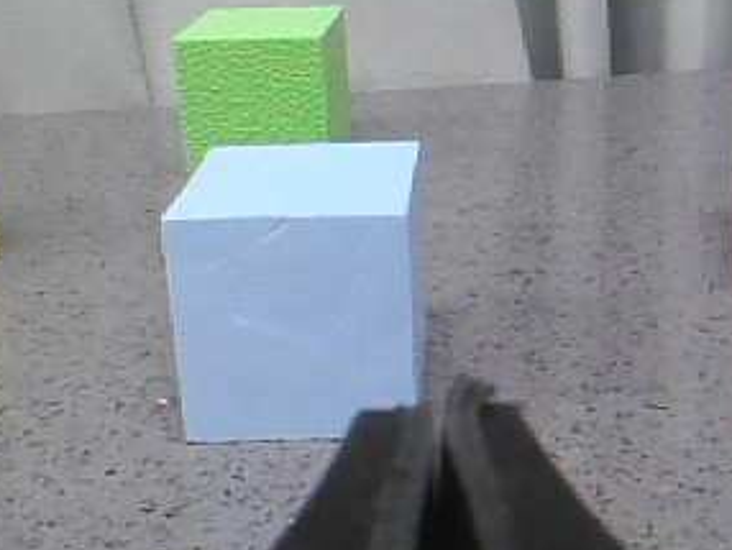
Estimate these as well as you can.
> camera to the spot at (720, 323) distance pls
In centimetres, please.
36.8
> Would you say the spot at (584, 241) sits under 90 centimetres away from the camera? (Y/N)
Y
> Where along the depth axis is the spot at (208, 477), counting from the camera (centimetres)?
31.0
> Which is further into the scene, the spot at (423, 538) or the spot at (497, 287)?
spot at (497, 287)
> Between the spot at (584, 241) and the spot at (720, 323), what's the distance (centimetres)?
7.7
> I'm checking: the spot at (326, 44) further than 110 centimetres from the camera? (Y/N)
N
> What's the range from the camera to the spot at (1, 231) (centimetres)?
48.2
> Any idea how far the spot at (497, 287) is from the spot at (326, 44) (centimetres)?
15.0
